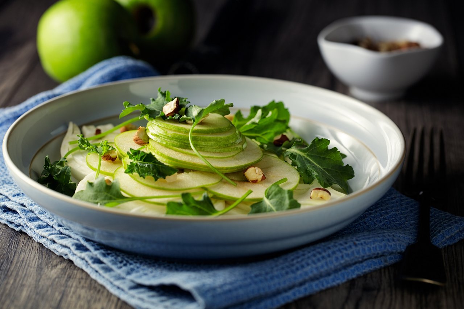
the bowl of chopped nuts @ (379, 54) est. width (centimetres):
10.1
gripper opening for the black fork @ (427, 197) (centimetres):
2.5
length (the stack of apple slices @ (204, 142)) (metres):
0.065
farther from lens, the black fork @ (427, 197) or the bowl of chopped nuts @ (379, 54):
bowl of chopped nuts
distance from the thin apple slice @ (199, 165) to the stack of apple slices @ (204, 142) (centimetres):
1.7
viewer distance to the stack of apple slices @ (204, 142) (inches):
17.3
